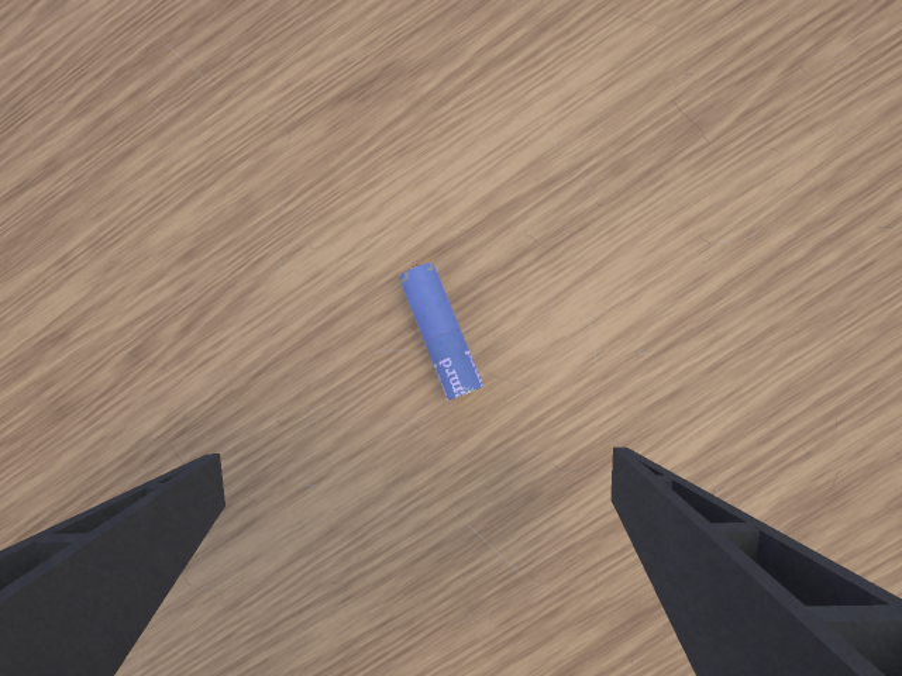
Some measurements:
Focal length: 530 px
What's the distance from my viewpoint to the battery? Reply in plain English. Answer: From the viewpoint of this photo, the battery is 19.0 centimetres away.
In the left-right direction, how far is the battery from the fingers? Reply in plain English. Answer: The left/right displacement of the battery relative to the tool tip is 0.6 centimetres to the right.
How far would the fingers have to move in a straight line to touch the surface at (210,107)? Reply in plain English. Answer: From the end effector fingertips to the surface at (210,107) it is 18.2 centimetres.
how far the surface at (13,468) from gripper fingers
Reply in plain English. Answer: The distance separating the surface at (13,468) from the fingertips is 19.2 centimetres.
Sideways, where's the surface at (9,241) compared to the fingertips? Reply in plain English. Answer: Taken left-right from the claw, the surface at (9,241) is located 18.3 centimetres to the left.
